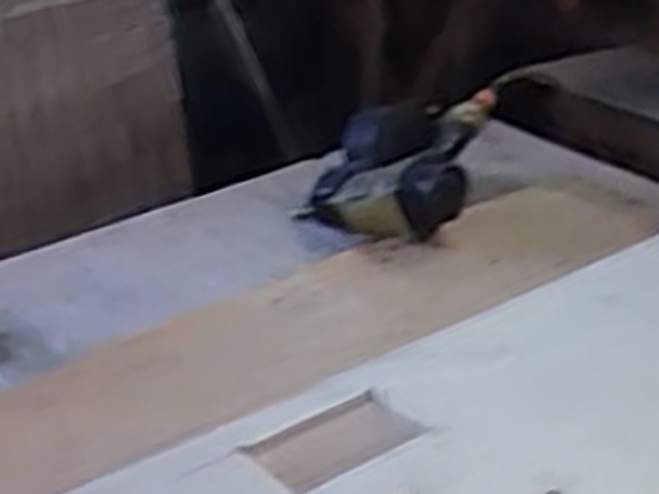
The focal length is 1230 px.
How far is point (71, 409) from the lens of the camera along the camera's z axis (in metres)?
1.24

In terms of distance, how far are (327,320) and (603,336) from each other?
13.78 inches

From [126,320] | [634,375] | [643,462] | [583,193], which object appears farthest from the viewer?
[583,193]

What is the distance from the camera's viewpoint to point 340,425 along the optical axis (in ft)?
3.58

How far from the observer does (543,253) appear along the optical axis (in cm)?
151.4

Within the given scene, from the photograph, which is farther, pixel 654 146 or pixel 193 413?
pixel 654 146

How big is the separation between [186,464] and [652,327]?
49.0 cm

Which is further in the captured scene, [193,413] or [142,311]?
[142,311]

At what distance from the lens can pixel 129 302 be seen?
1484 mm

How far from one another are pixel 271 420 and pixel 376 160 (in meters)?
0.63

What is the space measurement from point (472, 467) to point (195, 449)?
0.749 feet

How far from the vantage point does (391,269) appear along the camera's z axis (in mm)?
1480

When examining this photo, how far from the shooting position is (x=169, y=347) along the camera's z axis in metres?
1.29

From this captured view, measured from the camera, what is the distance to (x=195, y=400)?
1.23 m

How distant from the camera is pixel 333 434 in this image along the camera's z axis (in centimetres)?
108.6

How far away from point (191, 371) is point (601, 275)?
43.8 centimetres

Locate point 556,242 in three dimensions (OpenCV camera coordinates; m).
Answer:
(0.285, -0.005, 1.528)

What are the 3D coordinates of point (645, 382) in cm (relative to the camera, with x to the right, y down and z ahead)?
(29.1, 12.5, 111.6)

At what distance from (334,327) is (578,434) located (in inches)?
16.82

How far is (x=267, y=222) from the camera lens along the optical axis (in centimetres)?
166.4

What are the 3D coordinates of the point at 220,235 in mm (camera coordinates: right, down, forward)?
(-143, -16, 1647)

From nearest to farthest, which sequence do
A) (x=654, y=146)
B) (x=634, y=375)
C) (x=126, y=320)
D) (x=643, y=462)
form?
(x=643, y=462)
(x=634, y=375)
(x=126, y=320)
(x=654, y=146)
